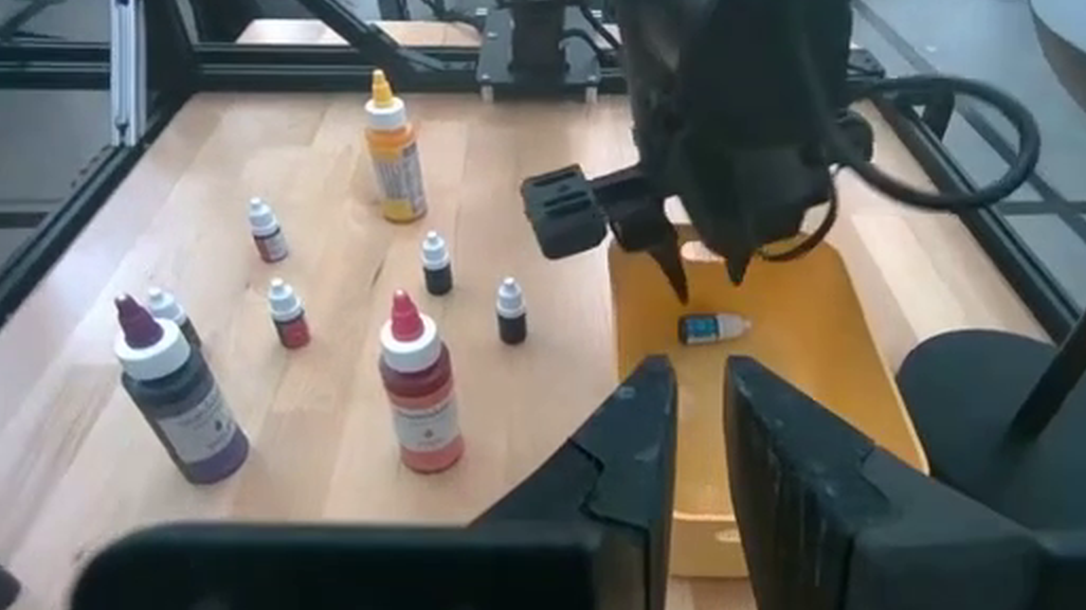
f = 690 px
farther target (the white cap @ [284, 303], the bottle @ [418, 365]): white cap
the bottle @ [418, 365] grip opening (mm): 32
